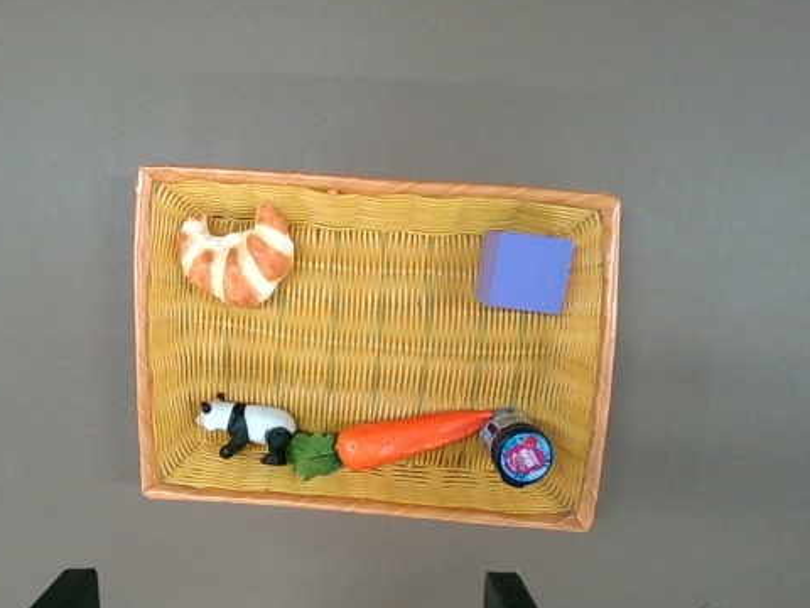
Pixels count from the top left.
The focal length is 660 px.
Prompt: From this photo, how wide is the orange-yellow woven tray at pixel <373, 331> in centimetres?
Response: It measures about 27.9 cm.

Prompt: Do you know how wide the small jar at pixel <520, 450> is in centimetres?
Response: Somewhere near 4.4 cm.

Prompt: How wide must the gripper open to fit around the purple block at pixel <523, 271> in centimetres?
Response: roughly 7.3 cm

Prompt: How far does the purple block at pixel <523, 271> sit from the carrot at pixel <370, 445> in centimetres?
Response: Just about 20.0 cm.

